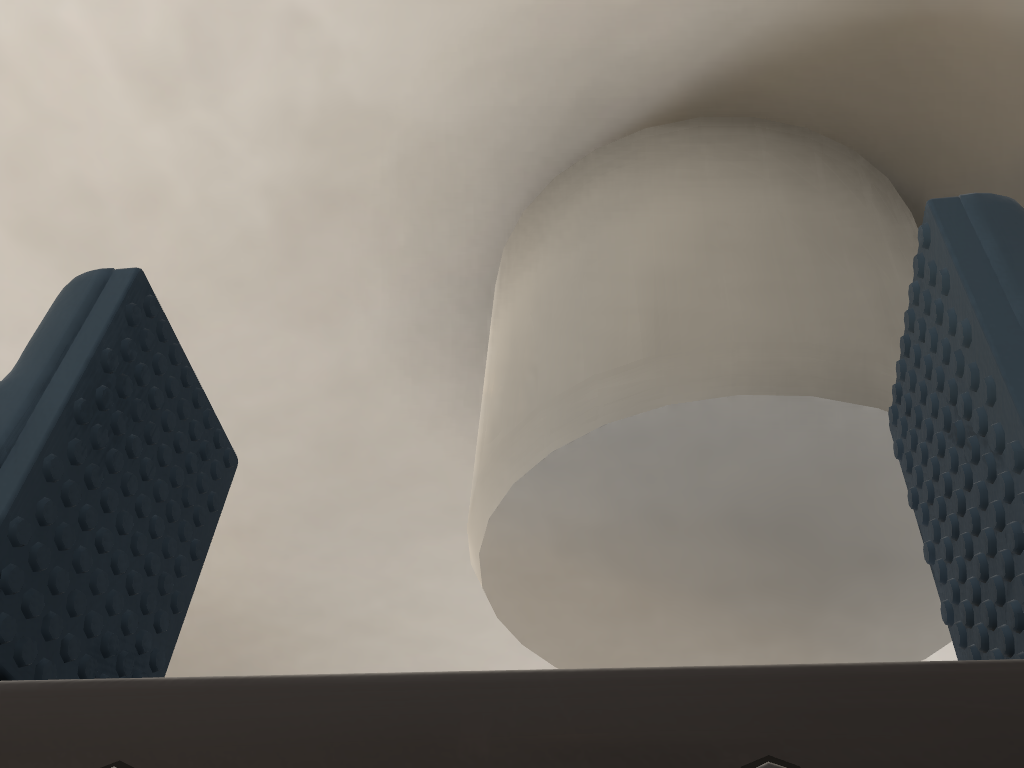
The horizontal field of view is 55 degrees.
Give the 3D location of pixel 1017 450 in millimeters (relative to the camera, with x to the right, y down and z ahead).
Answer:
(45, 6, 87)

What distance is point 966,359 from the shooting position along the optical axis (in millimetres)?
101

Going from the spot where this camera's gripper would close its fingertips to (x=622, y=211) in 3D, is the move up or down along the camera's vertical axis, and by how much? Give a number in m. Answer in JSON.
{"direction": "up", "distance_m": 0.031}

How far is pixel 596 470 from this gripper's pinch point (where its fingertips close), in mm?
52

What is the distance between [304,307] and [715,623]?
136mm

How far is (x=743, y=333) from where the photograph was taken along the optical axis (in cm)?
16.8

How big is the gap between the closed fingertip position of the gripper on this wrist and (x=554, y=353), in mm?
57

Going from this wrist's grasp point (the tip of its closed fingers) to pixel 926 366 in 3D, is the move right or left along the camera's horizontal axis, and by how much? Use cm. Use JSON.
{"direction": "right", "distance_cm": 4.5}

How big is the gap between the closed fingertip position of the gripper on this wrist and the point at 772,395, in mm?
51

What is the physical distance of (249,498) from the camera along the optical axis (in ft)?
1.07

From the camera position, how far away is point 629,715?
6.4 centimetres

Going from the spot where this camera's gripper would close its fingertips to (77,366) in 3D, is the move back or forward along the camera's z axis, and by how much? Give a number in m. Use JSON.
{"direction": "back", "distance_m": 0.020}

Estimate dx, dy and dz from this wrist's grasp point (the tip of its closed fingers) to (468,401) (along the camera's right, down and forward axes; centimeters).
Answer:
(-1.5, 1.0, 15.8)

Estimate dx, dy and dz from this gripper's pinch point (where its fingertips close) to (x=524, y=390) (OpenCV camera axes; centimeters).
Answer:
(0.0, 0.6, 5.8)

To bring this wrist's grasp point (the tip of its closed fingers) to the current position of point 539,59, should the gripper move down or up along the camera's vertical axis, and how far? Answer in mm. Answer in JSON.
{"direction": "up", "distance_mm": 66}

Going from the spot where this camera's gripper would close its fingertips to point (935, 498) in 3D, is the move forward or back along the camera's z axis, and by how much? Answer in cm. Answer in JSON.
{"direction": "back", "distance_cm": 1.8}

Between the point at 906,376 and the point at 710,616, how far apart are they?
0.10 meters

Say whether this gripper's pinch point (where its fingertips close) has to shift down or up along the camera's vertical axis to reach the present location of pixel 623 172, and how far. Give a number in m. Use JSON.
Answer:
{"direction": "up", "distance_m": 0.042}

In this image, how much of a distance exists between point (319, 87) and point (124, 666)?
0.15 metres

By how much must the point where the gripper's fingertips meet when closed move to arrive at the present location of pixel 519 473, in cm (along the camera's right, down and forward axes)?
(-0.1, 2.1, 4.9)
